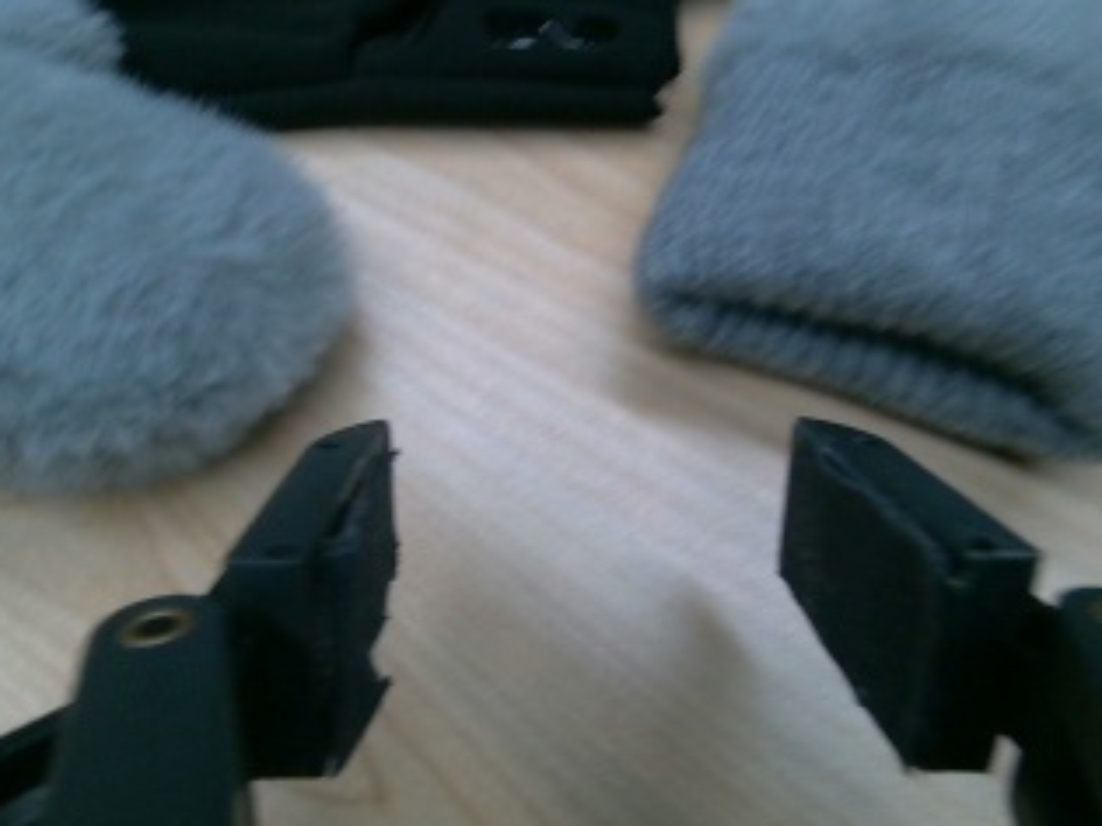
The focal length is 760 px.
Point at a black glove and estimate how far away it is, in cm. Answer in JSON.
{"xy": [414, 54], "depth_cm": 16.5}
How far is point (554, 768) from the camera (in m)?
0.108
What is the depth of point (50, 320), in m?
0.104
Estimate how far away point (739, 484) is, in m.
0.131
